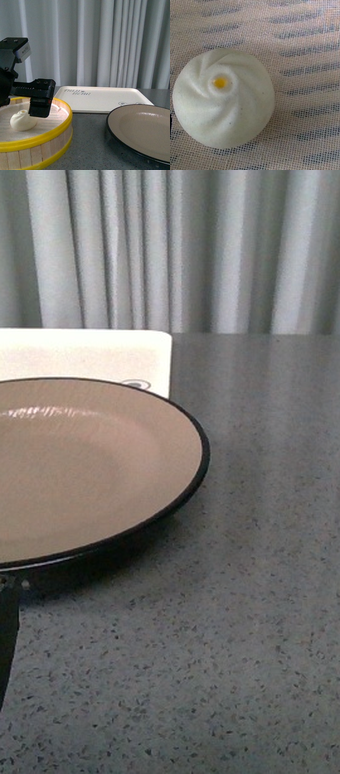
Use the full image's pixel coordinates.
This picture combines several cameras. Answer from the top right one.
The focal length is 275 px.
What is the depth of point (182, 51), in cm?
18.0
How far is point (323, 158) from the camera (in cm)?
15.2
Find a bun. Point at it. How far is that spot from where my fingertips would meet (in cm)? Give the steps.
Where the fingertips would meet: at (280, 115), depth ~ 10.2 cm
Bun: at (223, 97), depth ~ 13.2 cm
Forward = object depth - fingertip depth = 13.2 - 10.2 = 3.0 cm
Right of the fingertips ~ -2.5 cm
Down from the fingertips ~ -0.2 cm
Distance = sqrt(forward**2 + right**2 + down**2) = sqrt(3.0**2 + (-2.5)**2 + (-0.2)**2) = 3.9 cm
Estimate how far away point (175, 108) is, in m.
0.14
